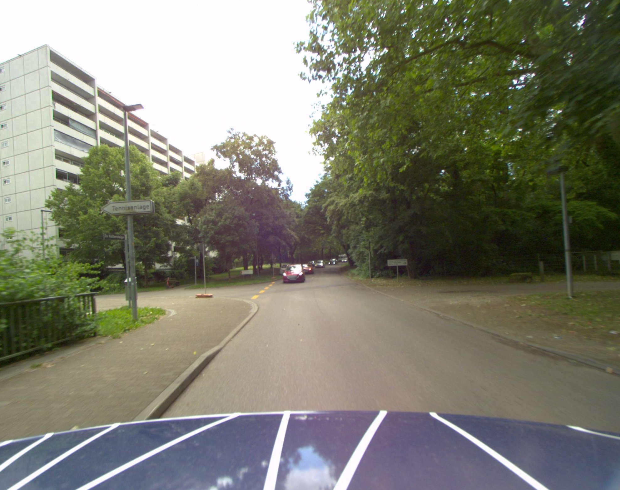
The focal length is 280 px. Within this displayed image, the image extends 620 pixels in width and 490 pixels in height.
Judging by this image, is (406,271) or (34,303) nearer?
(34,303)

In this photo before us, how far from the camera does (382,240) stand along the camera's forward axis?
2300cm

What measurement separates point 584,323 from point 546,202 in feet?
51.0

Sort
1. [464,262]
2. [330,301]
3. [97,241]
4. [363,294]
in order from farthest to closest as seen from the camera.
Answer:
1. [97,241]
2. [464,262]
3. [363,294]
4. [330,301]

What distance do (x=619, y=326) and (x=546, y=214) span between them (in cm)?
1744

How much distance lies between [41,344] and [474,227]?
20900 mm

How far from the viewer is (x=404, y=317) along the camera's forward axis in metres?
8.28

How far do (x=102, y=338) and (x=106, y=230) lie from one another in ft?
89.4

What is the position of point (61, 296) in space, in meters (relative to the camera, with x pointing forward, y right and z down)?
(5.12, -4.88, 1.01)

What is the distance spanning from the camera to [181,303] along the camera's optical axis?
1283cm

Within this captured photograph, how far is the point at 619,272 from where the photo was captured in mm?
15685

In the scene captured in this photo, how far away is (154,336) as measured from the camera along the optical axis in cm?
643

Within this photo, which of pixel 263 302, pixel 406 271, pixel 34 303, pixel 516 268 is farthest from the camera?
pixel 406 271

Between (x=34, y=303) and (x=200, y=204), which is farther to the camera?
(x=200, y=204)

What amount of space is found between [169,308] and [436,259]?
18098mm

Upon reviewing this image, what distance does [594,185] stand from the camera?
21.1m

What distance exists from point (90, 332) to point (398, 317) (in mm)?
7779

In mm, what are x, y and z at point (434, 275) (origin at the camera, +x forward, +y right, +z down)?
(21193, 8832, 2281)

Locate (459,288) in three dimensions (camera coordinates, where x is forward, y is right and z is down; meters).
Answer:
(14.84, 7.44, 2.24)

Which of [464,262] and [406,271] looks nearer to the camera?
[464,262]

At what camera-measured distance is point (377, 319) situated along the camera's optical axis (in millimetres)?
8189

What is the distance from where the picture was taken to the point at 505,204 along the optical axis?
20526mm

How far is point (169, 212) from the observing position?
3310cm
